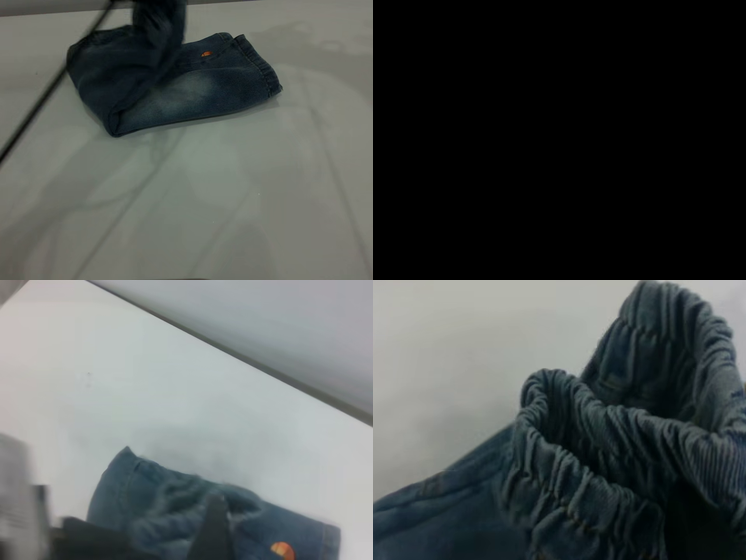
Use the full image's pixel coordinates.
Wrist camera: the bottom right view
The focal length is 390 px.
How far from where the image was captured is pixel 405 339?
29.9cm

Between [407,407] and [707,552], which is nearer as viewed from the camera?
[707,552]

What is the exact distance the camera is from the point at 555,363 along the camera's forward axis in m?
0.320

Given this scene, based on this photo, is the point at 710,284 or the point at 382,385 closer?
the point at 382,385

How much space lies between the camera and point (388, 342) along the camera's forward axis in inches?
11.59

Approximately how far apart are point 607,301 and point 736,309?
142 mm

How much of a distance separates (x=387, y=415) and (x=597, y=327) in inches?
7.48

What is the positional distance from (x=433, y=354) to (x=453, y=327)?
1.28 inches

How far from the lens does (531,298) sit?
35.2 centimetres

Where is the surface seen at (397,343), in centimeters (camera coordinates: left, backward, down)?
(12.1, -29.6, -5.8)

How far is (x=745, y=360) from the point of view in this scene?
372 mm

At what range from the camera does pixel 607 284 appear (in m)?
0.386

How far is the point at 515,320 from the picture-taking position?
335mm

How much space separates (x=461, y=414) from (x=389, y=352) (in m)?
0.074

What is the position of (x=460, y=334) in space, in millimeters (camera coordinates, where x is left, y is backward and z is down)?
(79, -314, -69)

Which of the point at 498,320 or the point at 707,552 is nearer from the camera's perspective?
the point at 707,552

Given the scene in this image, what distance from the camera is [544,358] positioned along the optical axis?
1.049 ft

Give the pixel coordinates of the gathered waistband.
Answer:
(607, 457)
